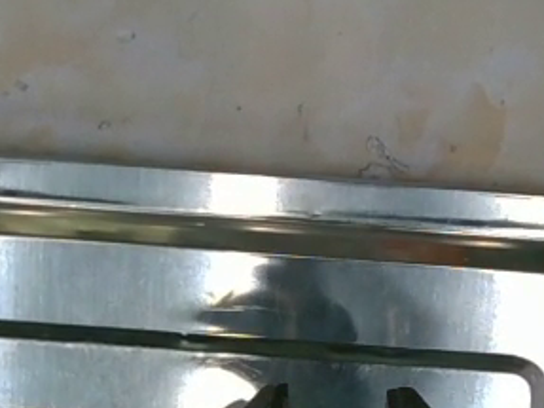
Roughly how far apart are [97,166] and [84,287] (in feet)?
0.102

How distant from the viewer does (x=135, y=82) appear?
19.1 centimetres

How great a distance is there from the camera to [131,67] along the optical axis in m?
0.191

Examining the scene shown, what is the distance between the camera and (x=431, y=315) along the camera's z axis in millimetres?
182

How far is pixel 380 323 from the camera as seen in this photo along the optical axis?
183 millimetres

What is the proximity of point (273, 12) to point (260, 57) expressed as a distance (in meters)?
0.011

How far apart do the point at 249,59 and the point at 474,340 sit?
8.9 centimetres

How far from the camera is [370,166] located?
0.185 m

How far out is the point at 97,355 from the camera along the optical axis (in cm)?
19.0

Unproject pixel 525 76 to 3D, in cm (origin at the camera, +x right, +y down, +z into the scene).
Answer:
(6.2, -3.1, 18.2)

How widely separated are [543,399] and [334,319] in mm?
57

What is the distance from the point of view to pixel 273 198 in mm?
179

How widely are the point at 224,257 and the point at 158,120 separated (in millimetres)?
37

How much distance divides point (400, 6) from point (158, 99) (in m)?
0.063

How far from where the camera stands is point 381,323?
0.183m

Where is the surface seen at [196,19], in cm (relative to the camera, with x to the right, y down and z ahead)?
(-1.8, -4.4, 19.0)

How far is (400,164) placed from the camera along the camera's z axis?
184mm

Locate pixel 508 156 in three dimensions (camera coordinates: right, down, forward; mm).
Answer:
(59, -12, 182)
